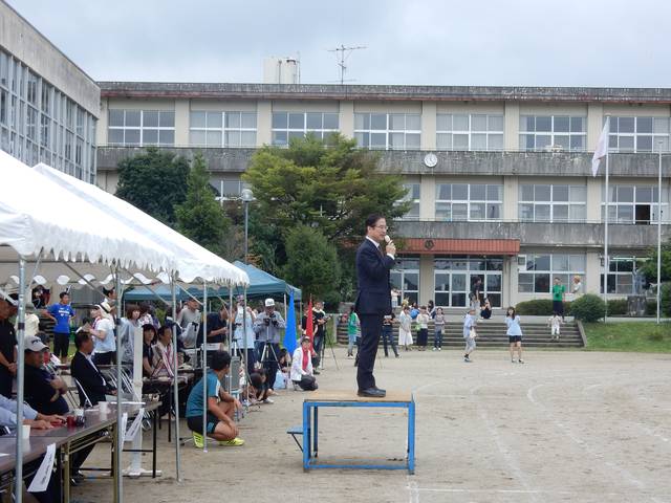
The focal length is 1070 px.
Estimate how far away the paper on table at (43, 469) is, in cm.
785.2
